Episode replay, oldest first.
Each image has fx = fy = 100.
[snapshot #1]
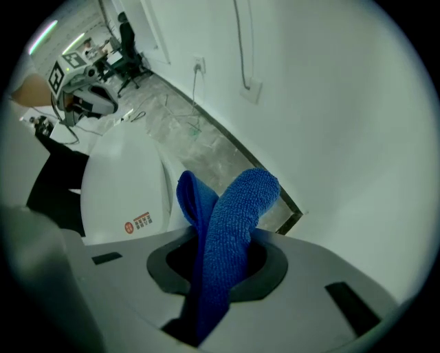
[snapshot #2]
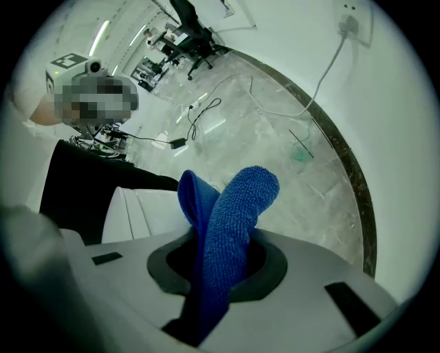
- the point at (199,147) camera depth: 710mm
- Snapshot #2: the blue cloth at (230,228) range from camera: 61mm
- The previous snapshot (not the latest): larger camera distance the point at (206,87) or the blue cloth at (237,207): the point at (206,87)
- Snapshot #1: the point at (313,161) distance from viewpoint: 283mm
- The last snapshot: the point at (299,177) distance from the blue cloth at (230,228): 422mm
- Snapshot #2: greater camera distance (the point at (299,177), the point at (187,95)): the point at (187,95)
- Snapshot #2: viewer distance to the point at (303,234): 294mm
